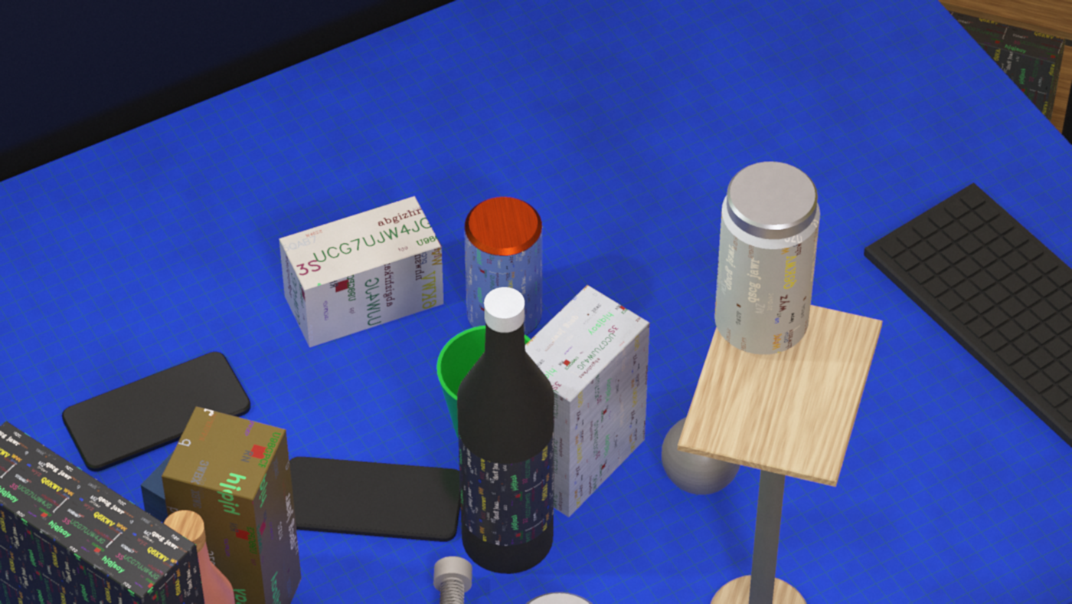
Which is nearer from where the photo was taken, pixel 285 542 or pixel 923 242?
pixel 285 542

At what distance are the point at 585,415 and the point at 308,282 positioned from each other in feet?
0.962

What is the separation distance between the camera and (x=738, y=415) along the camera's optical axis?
225.0cm

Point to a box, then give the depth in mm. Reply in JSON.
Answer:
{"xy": [593, 391], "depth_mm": 2482}

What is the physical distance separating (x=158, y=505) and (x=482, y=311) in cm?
33.0

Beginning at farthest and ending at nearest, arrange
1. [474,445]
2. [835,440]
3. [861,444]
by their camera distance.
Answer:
[861,444], [474,445], [835,440]

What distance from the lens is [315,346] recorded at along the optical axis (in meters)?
2.693

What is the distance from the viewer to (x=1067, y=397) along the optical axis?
2634 millimetres

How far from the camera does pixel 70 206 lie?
2.796 metres

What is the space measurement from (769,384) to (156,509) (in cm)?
57.3

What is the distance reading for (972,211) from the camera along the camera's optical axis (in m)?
2.773

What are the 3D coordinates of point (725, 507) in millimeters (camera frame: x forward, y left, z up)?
(2582, -158, -170)

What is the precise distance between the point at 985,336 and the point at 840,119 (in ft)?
0.951

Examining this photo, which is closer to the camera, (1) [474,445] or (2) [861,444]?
(1) [474,445]

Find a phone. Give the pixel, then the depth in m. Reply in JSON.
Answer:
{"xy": [375, 498], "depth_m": 2.578}

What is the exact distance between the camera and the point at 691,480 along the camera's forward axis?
2.551 m

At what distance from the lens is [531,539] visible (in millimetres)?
2511

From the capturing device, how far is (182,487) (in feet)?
7.727

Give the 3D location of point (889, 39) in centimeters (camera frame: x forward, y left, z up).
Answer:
(293.0, -33.4, 24.8)
